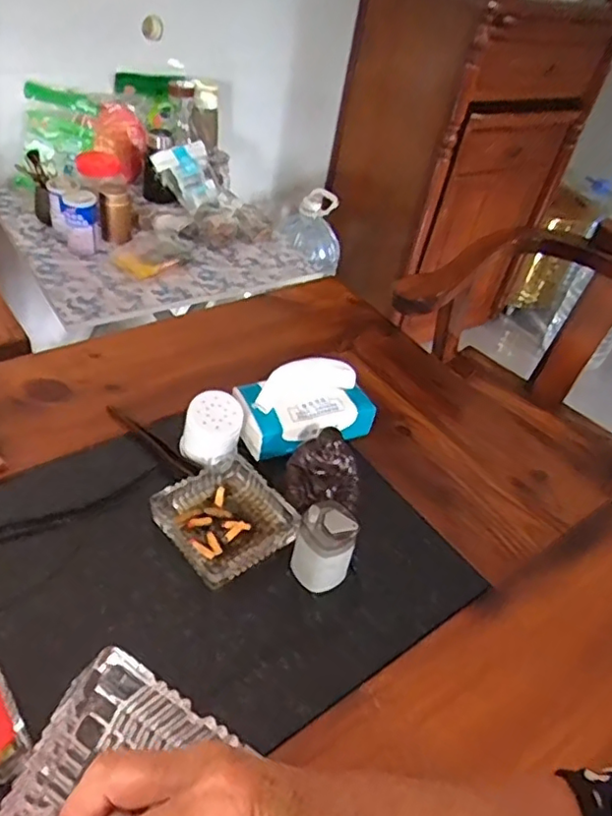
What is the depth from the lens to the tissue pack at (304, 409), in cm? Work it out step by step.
Opposite edges: (240, 438), (374, 404)
Real size parallel to the image plane ≈ 17.0 cm
Size in pixels = sqrt((374 - 240)^2 + (438 - 404)^2) = 138 px
Focal length ≈ 620 px
Depth = focal length * real size / size in pixels = 620 * 17.0 / 138 = 76.4 cm
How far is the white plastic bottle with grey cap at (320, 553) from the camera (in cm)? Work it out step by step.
Opposite edges: (337, 504), (311, 593)
Real size parallel to the image plane ≈ 9.5 cm
Size in pixels = sqrt((337 - 311)^2 + (593 - 504)^2) = 93 px
Depth = focal length * real size / size in pixels = 620 * 9.5 / 93 = 63.3 cm
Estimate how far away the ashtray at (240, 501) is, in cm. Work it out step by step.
Opposite edges: (179, 551), (276, 490)
Real size parallel to the image plane ≈ 12.5 cm
Size in pixels = sqrt((276 - 179)^2 + (551 - 490)^2) = 115 px
Depth = focal length * real size / size in pixels = 620 * 12.5 / 115 = 67.4 cm
